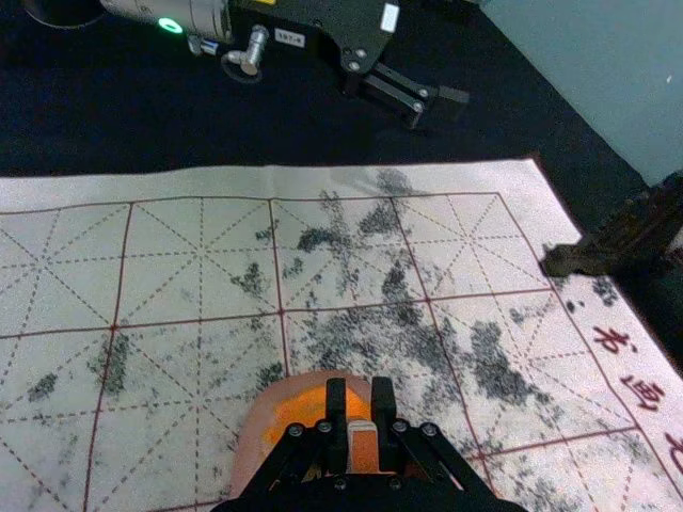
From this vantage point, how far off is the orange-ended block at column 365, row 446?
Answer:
From where the picture was taken, the orange-ended block at column 365, row 446 is about 13.4 cm away.
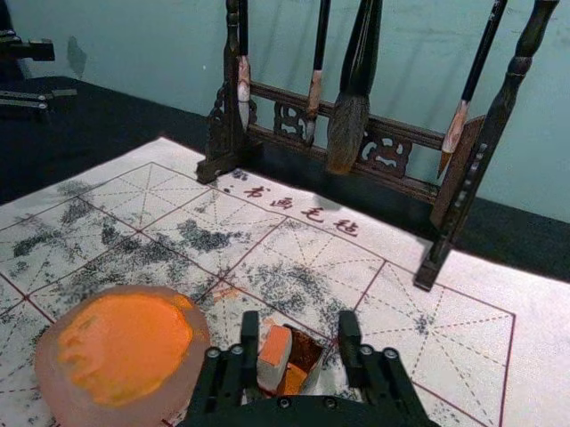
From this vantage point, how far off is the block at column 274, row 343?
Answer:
From where the picture was taken, the block at column 274, row 343 is about 15.3 cm away.
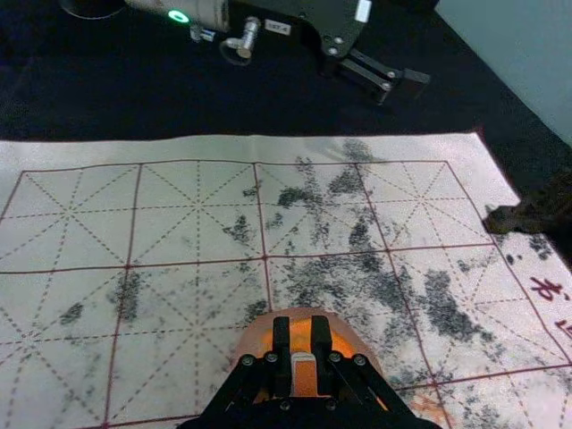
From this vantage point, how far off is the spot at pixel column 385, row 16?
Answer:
From where the picture was taken, the spot at pixel column 385, row 16 is about 55.4 cm away.
